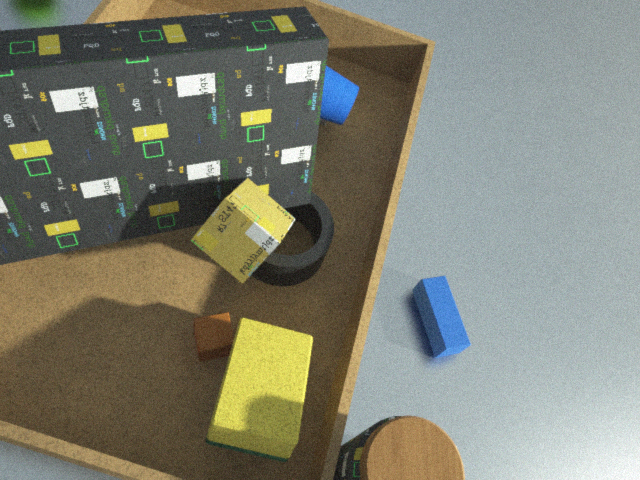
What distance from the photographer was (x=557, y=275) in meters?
0.653

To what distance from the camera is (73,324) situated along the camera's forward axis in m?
0.511

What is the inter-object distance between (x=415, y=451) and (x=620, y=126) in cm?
67.0

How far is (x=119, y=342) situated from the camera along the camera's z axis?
0.511 meters

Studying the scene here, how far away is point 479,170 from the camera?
2.340ft

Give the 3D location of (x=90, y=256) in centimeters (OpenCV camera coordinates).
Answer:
(-23.7, 1.7, 54.7)

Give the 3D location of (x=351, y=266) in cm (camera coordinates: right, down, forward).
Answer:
(3.6, 3.0, 60.0)

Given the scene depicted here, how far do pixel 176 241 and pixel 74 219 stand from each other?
0.127m

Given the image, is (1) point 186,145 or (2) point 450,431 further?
(2) point 450,431

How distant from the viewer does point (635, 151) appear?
0.792m

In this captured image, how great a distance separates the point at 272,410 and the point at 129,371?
16.4cm

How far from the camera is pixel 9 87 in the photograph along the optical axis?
0.360 meters

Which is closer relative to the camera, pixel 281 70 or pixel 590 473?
pixel 281 70

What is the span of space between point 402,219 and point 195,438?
1.120 feet

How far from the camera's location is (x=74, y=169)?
0.426 metres

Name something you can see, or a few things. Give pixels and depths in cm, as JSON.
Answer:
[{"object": "box", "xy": [243, 230], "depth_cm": 45.7}, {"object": "block", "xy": [213, 336], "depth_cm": 49.7}]

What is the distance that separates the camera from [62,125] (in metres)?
0.394

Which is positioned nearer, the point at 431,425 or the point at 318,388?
the point at 431,425
